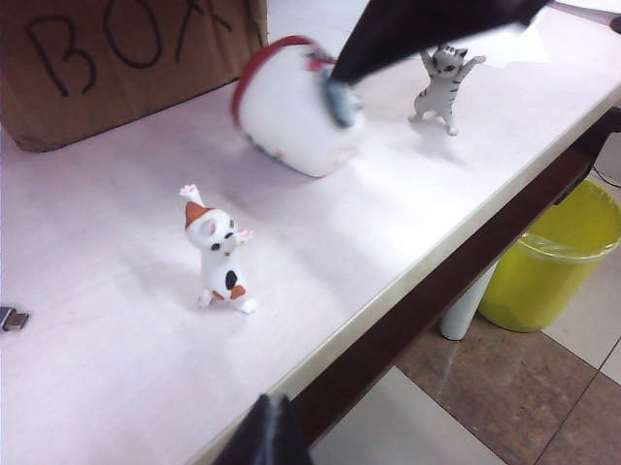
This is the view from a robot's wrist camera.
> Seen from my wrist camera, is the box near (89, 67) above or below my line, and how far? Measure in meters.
up: 0.036 meters
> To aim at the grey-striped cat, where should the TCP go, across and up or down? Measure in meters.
right: 0.084 meters, then up: 0.037 meters
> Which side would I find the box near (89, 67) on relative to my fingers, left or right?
left
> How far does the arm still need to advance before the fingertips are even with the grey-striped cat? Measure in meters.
0.215 meters
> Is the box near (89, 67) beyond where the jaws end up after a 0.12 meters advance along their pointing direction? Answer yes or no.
yes
